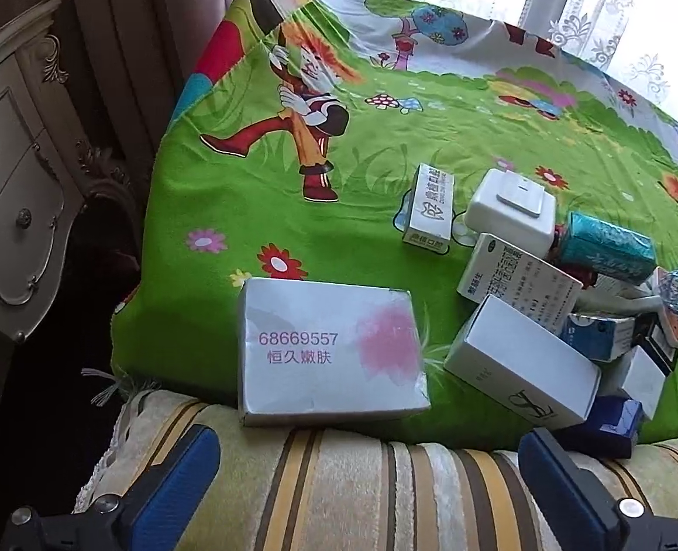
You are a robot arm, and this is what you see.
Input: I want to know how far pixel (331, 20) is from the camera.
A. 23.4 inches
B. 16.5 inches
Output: B. 16.5 inches
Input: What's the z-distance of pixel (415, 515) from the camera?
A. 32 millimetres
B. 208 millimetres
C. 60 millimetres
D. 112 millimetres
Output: D. 112 millimetres
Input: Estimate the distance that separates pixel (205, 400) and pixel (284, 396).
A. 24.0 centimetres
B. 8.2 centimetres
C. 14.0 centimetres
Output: B. 8.2 centimetres
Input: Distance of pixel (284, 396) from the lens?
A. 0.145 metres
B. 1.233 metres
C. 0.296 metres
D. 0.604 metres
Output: A. 0.145 metres
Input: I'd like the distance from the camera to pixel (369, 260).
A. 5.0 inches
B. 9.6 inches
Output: B. 9.6 inches
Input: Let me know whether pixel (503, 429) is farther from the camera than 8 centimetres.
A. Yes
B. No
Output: A. Yes
